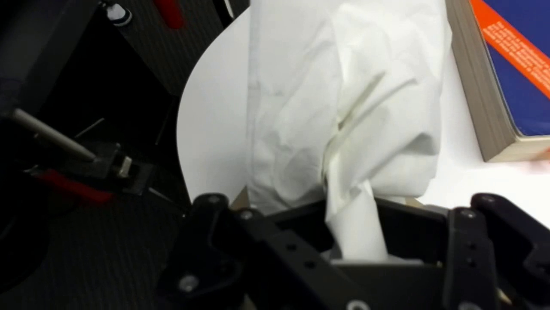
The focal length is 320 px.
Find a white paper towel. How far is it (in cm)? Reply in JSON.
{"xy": [348, 55], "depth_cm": 12.6}
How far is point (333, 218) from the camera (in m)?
0.121
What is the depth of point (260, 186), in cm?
13.4
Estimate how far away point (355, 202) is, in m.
0.121
